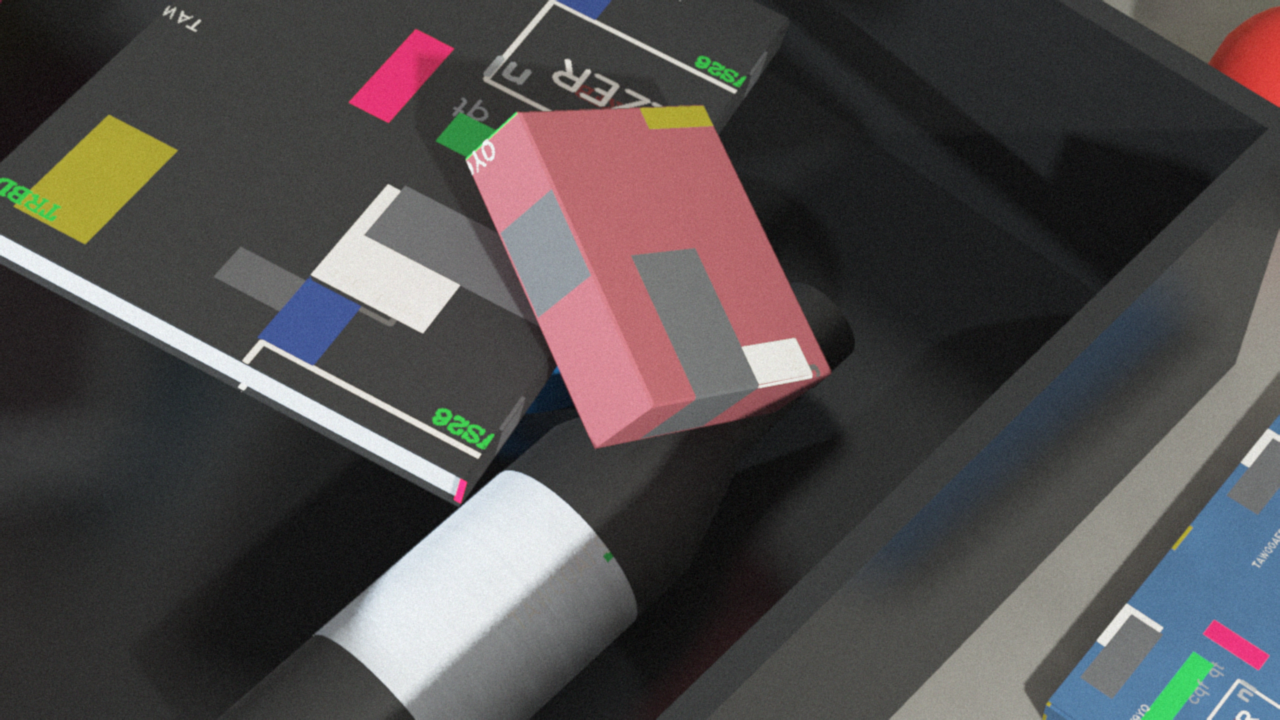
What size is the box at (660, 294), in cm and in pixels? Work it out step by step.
Physical size ≈ 9.8 cm
Edges: (578, 110), (718, 422)
Size in pixels = √((718 − 578)² + (422 − 110)²) = 342 px
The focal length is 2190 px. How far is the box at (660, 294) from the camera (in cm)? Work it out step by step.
Depth = focal length × physical size ÷ size in pixels = 2190 × 9.8 ÷ 342 = 62.8 cm
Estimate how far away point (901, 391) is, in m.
0.727
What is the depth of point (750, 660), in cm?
54.2
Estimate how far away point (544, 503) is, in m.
0.637
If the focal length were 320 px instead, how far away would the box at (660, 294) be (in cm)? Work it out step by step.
Depth = focal length × physical size ÷ size in pixels = 320 × 9.8 ÷ 342 = 9.2 cm
